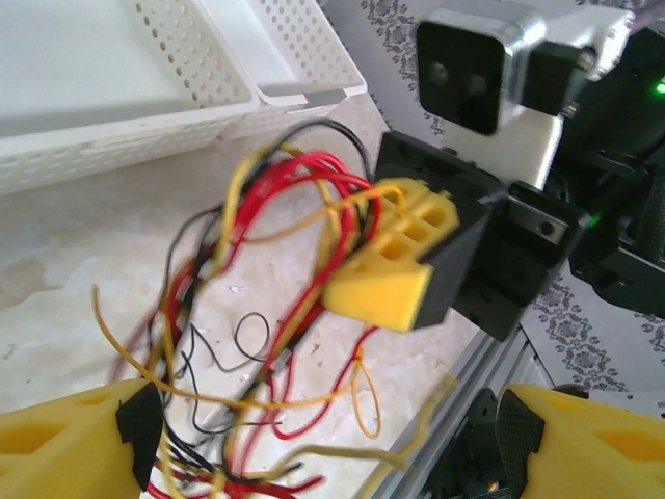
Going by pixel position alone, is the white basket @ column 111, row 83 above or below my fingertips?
above
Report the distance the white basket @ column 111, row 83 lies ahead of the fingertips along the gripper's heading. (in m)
0.325
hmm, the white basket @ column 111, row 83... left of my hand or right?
left
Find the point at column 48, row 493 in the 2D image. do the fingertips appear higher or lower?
higher
